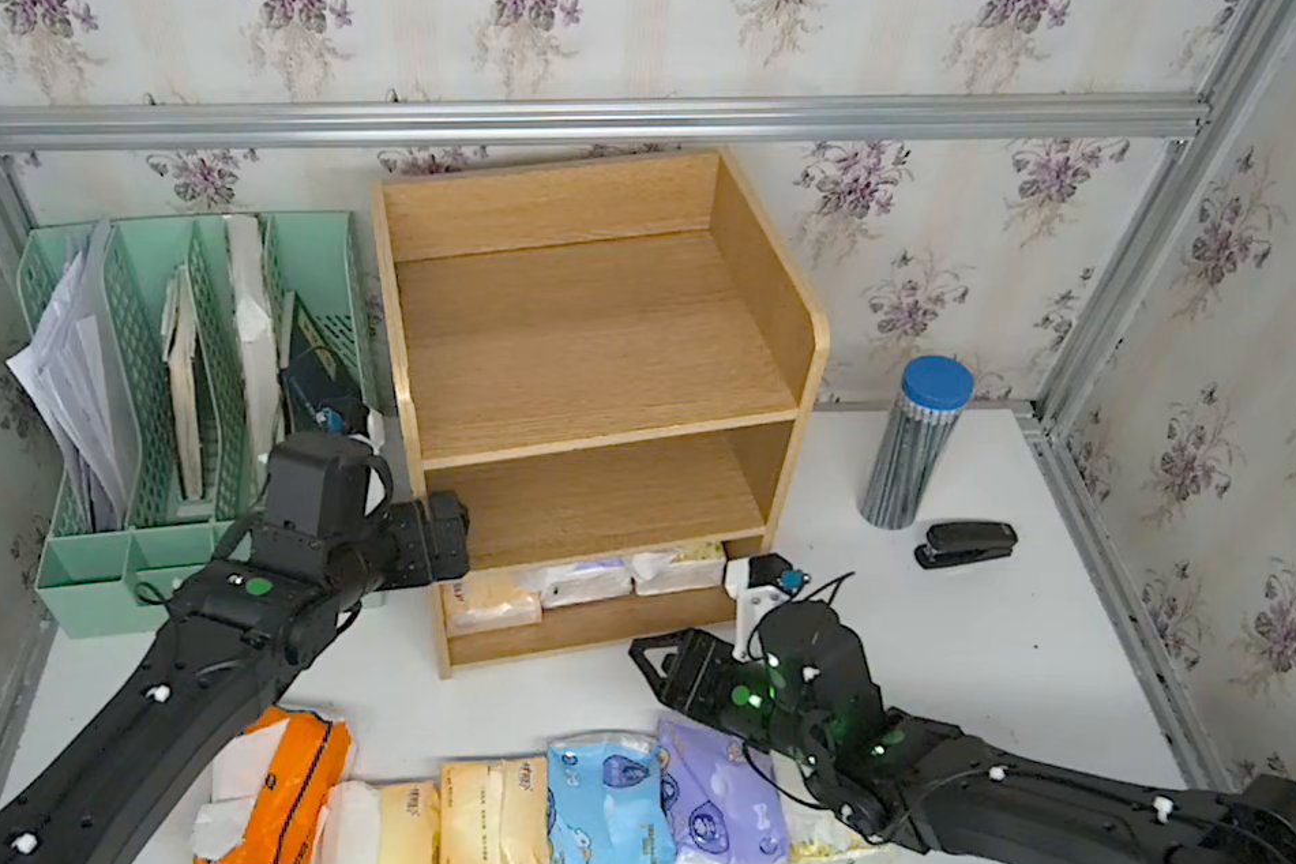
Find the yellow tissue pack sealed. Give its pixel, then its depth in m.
(499, 810), 0.850 m
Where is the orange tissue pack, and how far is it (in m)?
(299, 769), 0.857 m
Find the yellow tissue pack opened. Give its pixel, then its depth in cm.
(383, 856), 82.6 cm
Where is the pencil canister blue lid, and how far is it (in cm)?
(934, 390), 97.4 cm
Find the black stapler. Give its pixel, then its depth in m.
(950, 540), 1.062 m
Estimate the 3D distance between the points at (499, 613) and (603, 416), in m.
0.28
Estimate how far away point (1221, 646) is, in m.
1.00
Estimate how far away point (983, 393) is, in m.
1.27
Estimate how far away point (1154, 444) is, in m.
1.08
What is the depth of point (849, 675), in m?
0.67
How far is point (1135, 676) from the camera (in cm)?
101.0
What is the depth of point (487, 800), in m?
0.86
